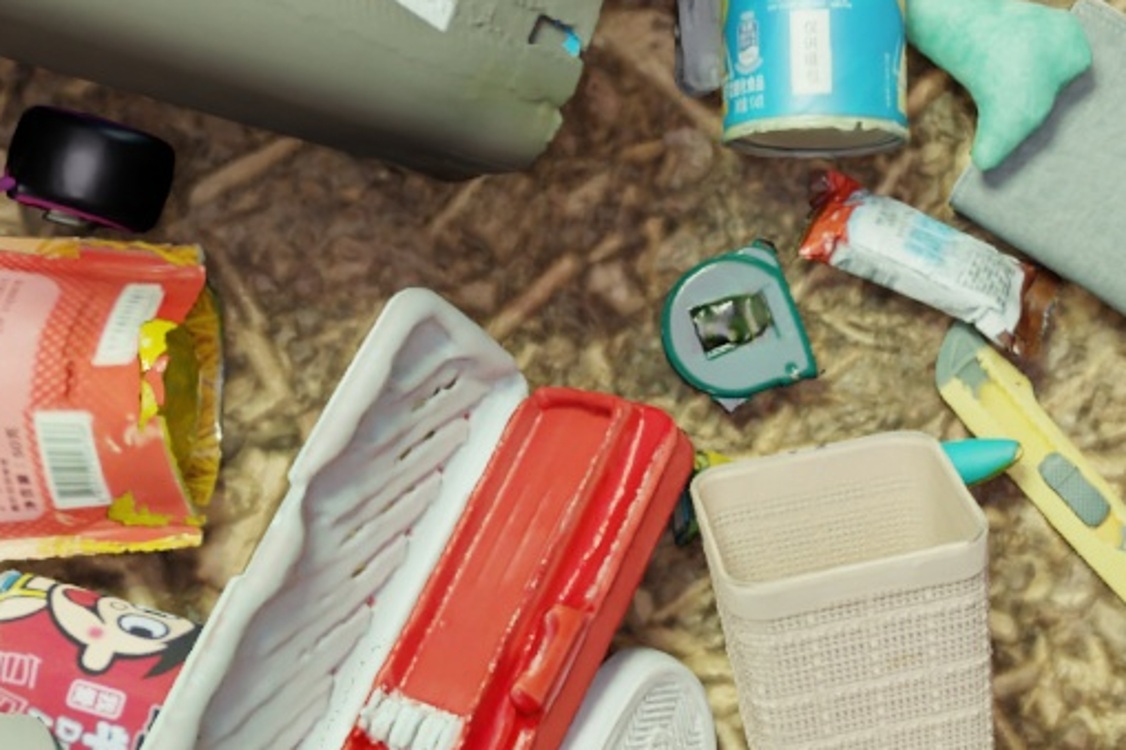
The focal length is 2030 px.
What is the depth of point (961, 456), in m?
0.739
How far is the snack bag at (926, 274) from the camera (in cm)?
76.1
